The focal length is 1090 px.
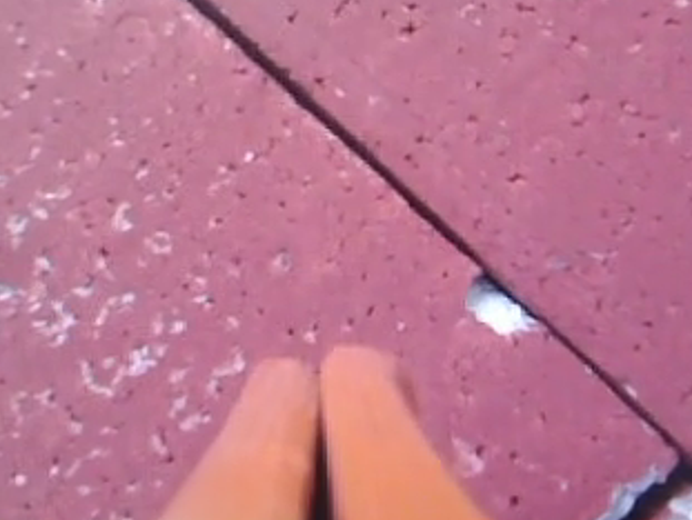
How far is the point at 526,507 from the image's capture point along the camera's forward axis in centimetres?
19.0

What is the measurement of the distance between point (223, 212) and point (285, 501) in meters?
0.107

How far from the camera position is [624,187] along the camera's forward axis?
0.627 feet

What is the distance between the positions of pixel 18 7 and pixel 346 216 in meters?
0.069

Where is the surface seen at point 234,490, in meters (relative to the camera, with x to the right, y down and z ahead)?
(-0.009, 0.018, 0.088)

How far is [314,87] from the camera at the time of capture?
7.53 inches

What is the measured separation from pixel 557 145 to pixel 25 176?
93mm

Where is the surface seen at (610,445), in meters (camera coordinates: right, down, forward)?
(0.044, 0.031, 0.190)

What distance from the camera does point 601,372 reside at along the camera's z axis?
0.626ft

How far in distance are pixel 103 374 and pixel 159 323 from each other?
0.041 ft

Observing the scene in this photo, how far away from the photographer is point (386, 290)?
0.190 m

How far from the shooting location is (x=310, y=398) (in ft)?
0.341

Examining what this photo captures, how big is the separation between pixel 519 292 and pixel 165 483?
6.8 cm

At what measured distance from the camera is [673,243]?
7.51 inches

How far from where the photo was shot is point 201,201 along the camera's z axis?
7.49 inches

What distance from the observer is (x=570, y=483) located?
19.0 cm

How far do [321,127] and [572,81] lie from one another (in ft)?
0.148

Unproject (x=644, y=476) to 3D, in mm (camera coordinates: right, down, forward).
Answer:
(50, 36, 190)
